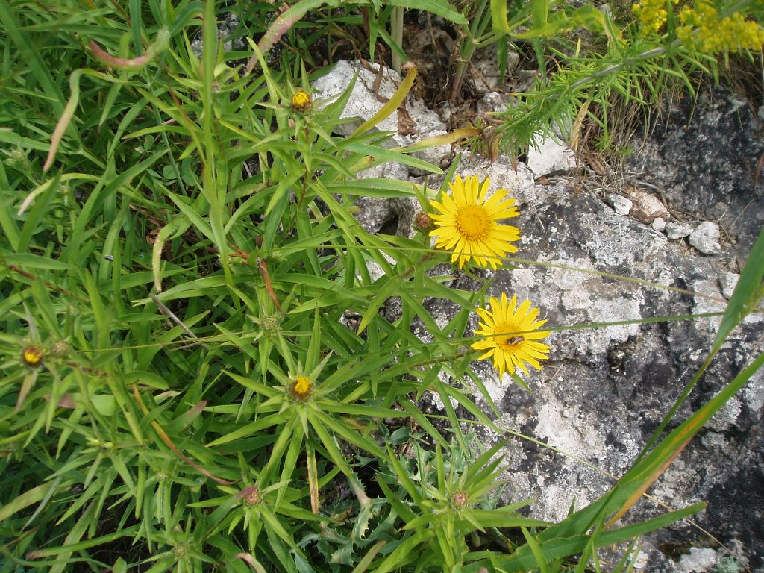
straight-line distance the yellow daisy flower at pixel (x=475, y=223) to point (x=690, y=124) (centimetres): 17
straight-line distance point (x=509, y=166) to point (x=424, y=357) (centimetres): 13
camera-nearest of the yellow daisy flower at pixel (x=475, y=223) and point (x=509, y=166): yellow daisy flower at pixel (x=475, y=223)
